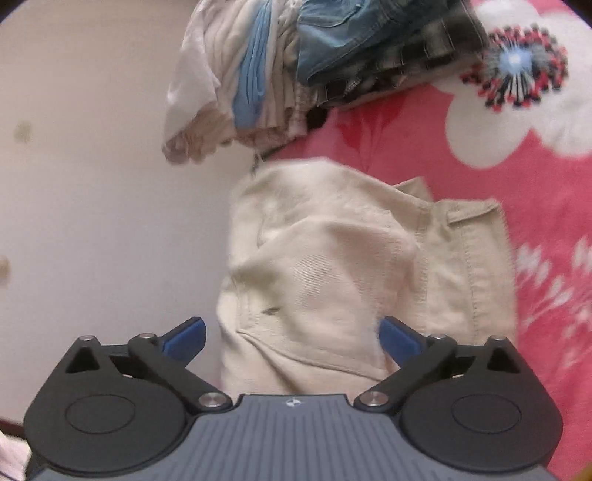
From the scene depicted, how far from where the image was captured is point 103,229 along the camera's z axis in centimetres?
94.0

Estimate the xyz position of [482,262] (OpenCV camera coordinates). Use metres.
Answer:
(0.151, 0.006, 0.186)

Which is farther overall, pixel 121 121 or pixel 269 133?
pixel 121 121

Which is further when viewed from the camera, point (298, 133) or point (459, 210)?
point (298, 133)

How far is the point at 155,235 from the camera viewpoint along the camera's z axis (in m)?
1.087

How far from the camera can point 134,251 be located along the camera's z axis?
1.033 meters

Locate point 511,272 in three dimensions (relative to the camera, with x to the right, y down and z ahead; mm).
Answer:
(165, 14, 164)

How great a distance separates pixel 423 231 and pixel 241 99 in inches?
11.84

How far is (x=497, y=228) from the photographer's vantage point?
0.178 m

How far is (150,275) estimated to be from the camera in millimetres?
1083

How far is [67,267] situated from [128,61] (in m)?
0.975

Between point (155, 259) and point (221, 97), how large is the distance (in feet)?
3.093

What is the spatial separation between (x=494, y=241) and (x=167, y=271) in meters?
1.198

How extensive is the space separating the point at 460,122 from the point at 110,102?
1.307 meters

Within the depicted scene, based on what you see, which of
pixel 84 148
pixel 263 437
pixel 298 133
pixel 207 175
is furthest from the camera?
pixel 207 175

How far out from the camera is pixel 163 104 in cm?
103.1

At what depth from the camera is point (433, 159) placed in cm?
23.6

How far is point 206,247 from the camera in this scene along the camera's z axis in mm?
1235

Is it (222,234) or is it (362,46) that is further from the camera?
(222,234)

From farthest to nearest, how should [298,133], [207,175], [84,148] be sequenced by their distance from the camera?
1. [207,175]
2. [84,148]
3. [298,133]

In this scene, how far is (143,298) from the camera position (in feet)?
3.500

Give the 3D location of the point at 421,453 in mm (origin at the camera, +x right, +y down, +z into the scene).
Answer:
(25, 39, 40)

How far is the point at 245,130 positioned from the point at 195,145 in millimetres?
93
